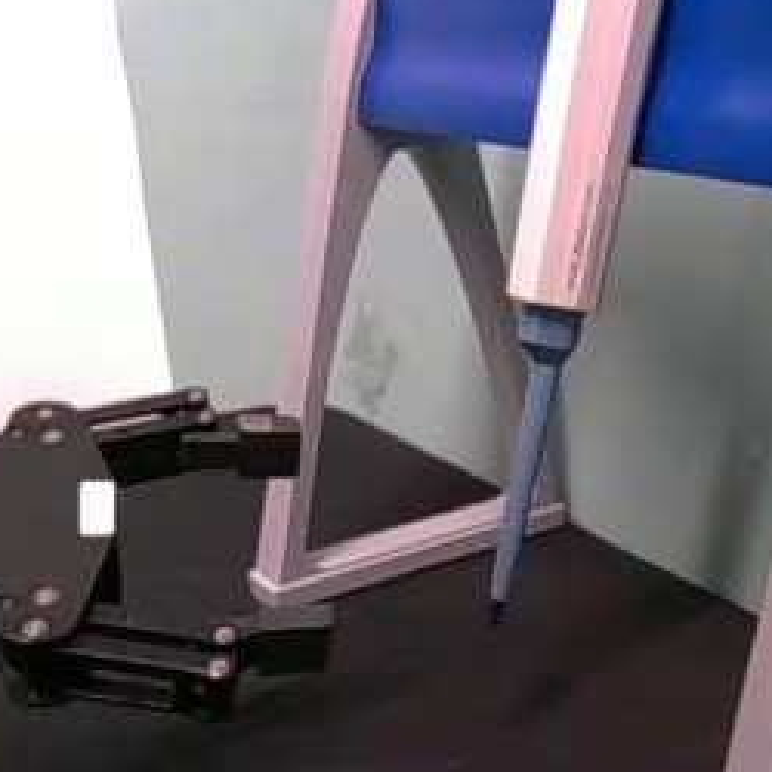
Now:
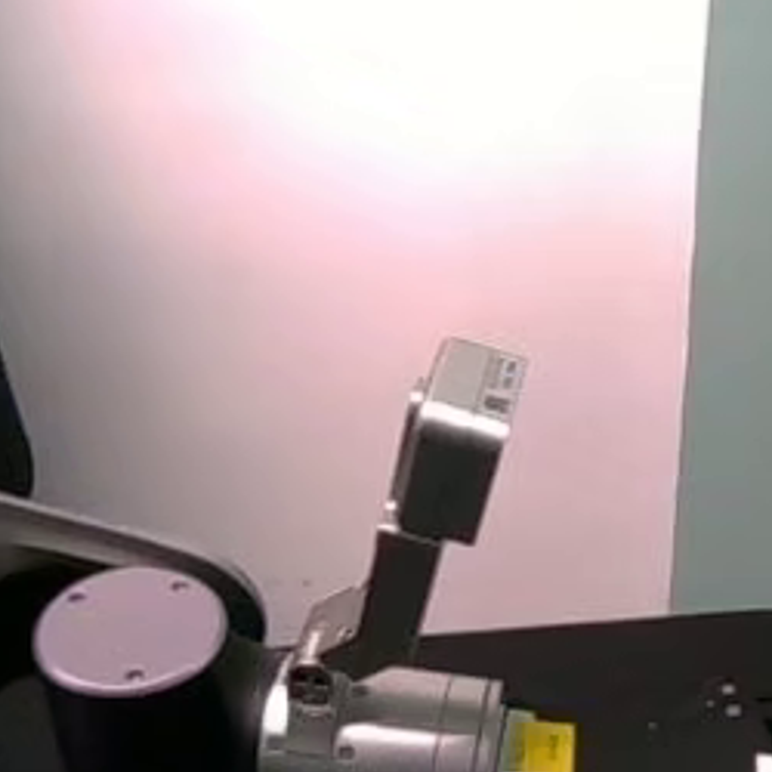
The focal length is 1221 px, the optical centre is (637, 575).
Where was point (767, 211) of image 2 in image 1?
out of view
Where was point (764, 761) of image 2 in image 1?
[91, 490]
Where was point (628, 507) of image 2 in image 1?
[100, 326]
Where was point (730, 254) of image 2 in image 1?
out of view
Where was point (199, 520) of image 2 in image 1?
out of view
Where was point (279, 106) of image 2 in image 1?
out of view
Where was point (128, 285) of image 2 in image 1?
out of view
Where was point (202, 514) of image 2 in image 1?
out of view
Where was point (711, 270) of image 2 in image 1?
[135, 22]
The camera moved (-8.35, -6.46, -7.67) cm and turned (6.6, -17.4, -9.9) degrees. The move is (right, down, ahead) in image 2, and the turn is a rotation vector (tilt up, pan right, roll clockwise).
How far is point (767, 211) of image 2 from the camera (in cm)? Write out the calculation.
Match in image 1: out of view, so can't triangulate
Depth by eye ≈ 97.7 cm
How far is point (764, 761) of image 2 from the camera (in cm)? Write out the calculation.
Match in image 1: (91, 490)
Lens distortion: small
With the camera's turn undone = (91, 490) rotated by (-6.6, 17.4, 9.9) degrees = (503, 578)
Shift in x = 503 − 764 = -261 px
Pixels from centre = 503 − 637 = -134 px
Depth = (focal length × move right − pixels from centre × move ahead) / shift = (1221 × (-8.35) − (-134) × (-7.67)) / (-261) = (-10195.35 − 1027.78) / (-261) = -11223.13 / (-261) = 43.0 cm
